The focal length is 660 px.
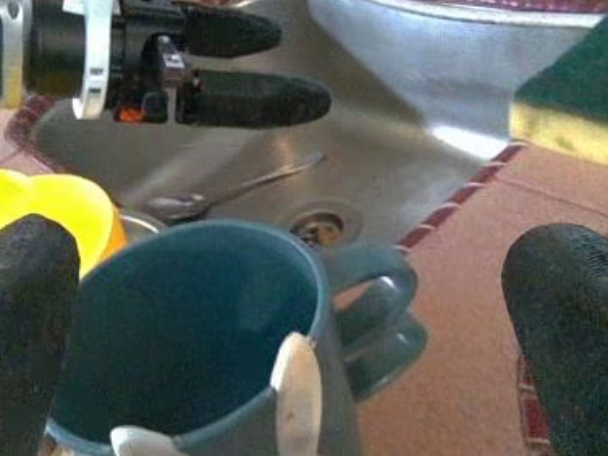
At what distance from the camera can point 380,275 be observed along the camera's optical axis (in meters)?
0.194

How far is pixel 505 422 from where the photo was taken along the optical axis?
0.777ft

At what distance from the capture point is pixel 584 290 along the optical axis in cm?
8.2

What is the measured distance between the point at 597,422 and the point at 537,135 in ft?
0.959

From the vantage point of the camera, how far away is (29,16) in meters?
0.271

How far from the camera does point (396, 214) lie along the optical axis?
0.583 metres

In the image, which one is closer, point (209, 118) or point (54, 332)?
point (54, 332)

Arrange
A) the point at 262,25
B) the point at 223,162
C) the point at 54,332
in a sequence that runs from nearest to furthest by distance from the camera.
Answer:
the point at 54,332
the point at 262,25
the point at 223,162

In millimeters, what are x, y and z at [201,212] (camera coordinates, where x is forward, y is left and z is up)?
(647, 103, 15)

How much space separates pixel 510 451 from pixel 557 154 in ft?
0.559

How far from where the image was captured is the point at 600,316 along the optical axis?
78 millimetres

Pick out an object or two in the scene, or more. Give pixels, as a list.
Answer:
- mug (204,403)

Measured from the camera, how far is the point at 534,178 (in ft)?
1.092

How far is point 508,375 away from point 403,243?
0.288ft

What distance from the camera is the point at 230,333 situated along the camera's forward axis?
21.9 cm

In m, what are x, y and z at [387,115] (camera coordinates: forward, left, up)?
(0.658, -0.081, 0.111)

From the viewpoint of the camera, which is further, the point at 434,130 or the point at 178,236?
the point at 434,130

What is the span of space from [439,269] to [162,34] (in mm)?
164
